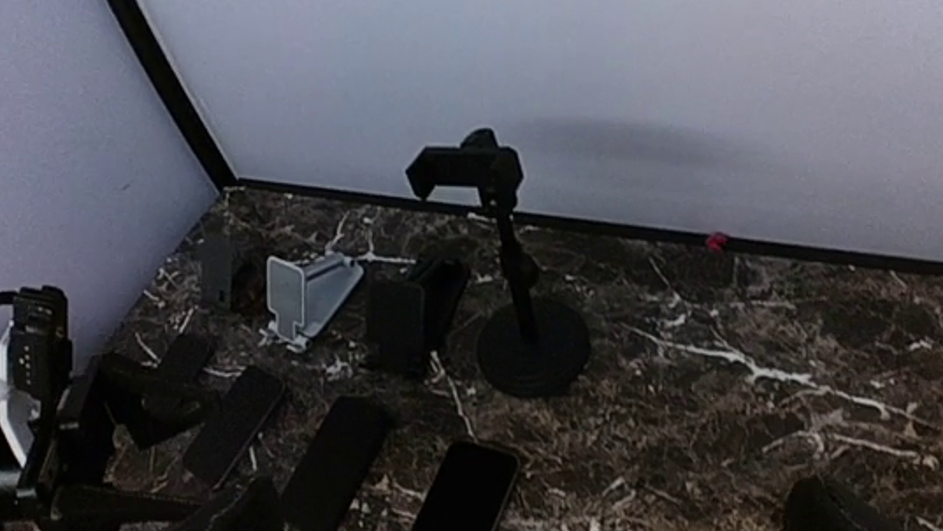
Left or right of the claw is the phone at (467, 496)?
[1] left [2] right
[1] left
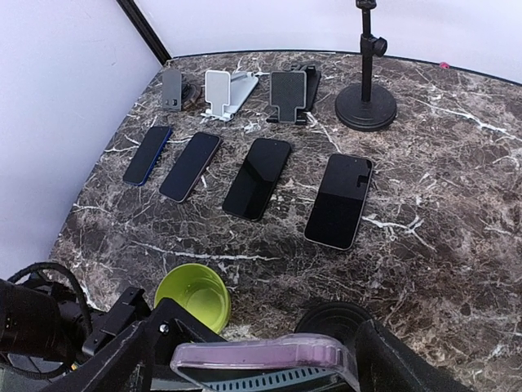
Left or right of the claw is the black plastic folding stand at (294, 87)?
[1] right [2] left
[1] right
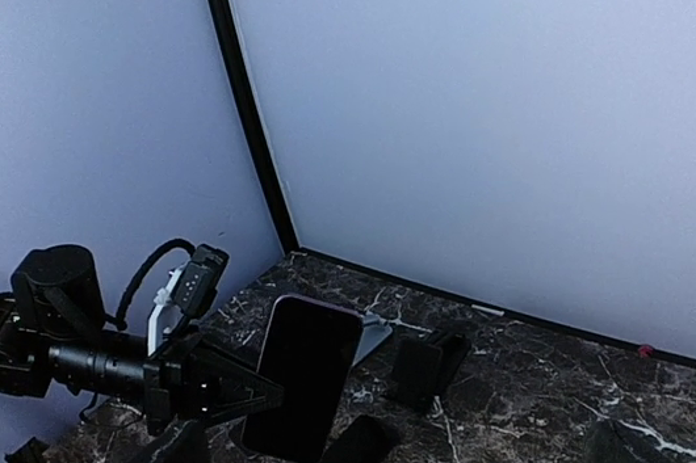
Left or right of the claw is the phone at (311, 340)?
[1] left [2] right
[1] left
